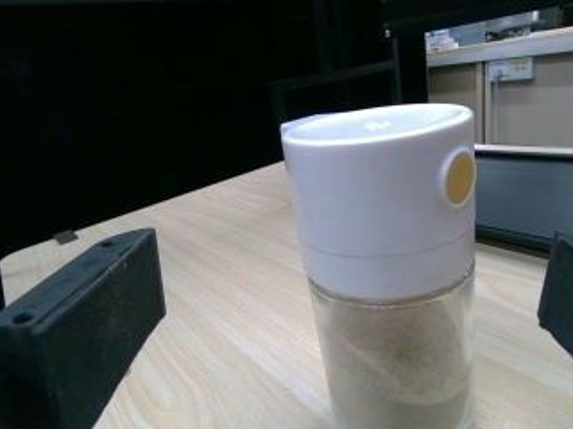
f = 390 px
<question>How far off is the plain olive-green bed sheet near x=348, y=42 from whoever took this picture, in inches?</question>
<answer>This photo doesn't show any plain olive-green bed sheet.</answer>
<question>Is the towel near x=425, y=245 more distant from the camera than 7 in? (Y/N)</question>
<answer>I don't see the towel anywhere in the frame.</answer>
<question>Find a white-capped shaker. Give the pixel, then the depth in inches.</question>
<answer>x=385, y=260, 4.3 in</answer>
